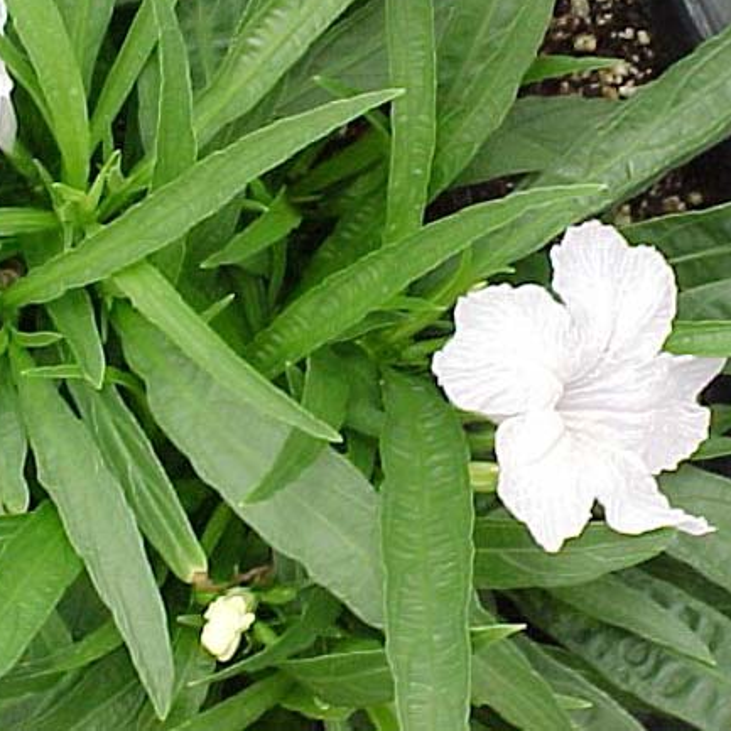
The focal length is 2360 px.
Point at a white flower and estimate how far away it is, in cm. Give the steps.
Position in the image: (581, 389)
Edges: (568, 230), (611, 527)
Span in pixels = √((611 - 568)² + (527 - 230)²) = 300 px
Actual span ≈ 5.0 cm
Depth = focal length × actual span / span in pixels = 2360 × 5.0 / 300 = 39.3 cm
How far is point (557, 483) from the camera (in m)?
0.387
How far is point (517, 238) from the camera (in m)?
0.424
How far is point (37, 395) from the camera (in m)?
0.424
